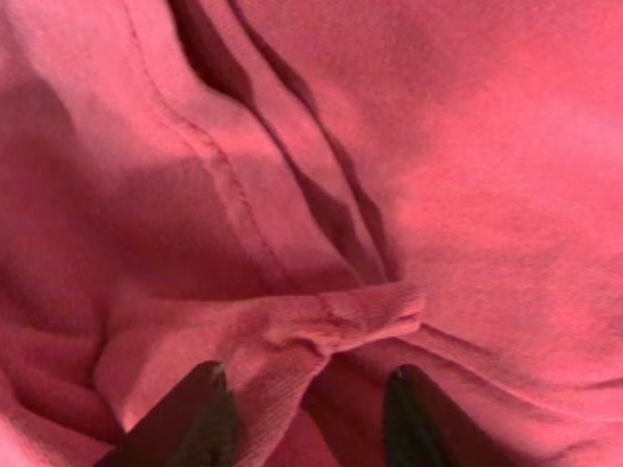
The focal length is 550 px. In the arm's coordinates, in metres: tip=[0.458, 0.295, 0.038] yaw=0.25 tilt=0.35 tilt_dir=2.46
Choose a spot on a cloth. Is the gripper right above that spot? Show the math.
Cloth: pixel (327, 324)
Where the gripper would land: (340, 353)
Error right in the image ≈ 0.000 m
Error up in the image ≈ 0.013 m
Image right, in the arm's axes = (cos(yaw), sin(yaw)) = (cos(0.25), sin(0.25)) = (0.969, 0.247)
Image up, in the arm's axes = (-sin(yaw), cos(yaw)) = (-0.247, 0.969)
Move = error right × image right + error up × image up = 0.000 × (0.969, 0.247) + 0.013 × (-0.247, 0.969) = (-0.003, 0.013) m
New position = tip + move = (0.458, 0.295) + (-0.003, 0.013) = (0.455, 0.308) m
Length of the move = √((-0.003)² + 0.013²) = 0.013 m
Lined up (within 0.02 m)? 0.013 < 0.02, so yes
